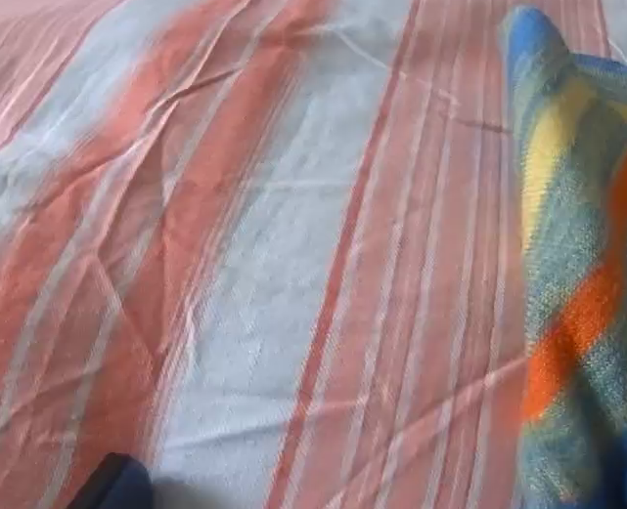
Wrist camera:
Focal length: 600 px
From the lens, the point at 482,478 is about 9.4cm away.
As far as I can tell, the point at 391,346 is 11.3cm from the camera.
A straight line from the point at 440,144 to the point at 344,145 would be 2.6cm long.
The camera sees the point at 253,17 at a depth of 20.5cm.
Of the point at 162,328 and the point at 184,132, the shallower in depth is the point at 162,328.
The estimated depth of the point at 440,144 from the camera is 15.8cm.
Seen from the camera, the point at 344,145 lies at a depth of 15.6cm.
